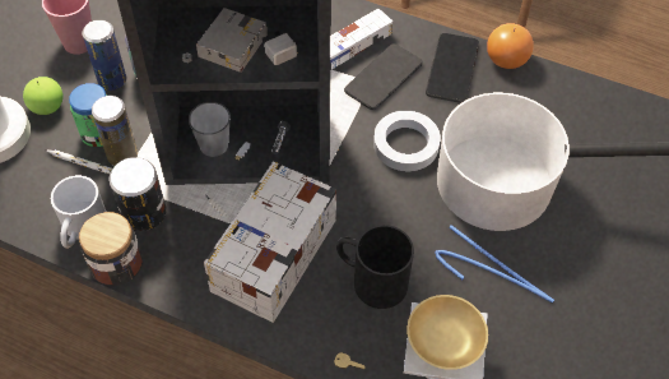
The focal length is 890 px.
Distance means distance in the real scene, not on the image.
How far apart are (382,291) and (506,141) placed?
398 millimetres

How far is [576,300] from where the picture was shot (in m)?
1.386

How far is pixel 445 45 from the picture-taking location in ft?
5.481

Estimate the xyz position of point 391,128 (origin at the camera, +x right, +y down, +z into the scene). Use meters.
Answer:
(0.101, -0.107, 1.558)

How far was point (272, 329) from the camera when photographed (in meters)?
1.353

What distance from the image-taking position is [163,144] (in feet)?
4.600

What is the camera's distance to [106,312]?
2.270 meters

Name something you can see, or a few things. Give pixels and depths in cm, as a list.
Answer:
- cup (210,123): 151.3 cm
- can (138,193): 135.8 cm

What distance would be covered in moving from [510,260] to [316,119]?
1.360ft

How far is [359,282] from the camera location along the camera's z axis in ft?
4.406

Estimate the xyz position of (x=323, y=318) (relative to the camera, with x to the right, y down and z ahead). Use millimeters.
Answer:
(-18, 197, 1365)

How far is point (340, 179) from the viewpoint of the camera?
1.508 meters

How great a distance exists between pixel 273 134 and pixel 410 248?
361mm

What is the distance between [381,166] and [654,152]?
1.441 ft

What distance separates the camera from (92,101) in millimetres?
1466
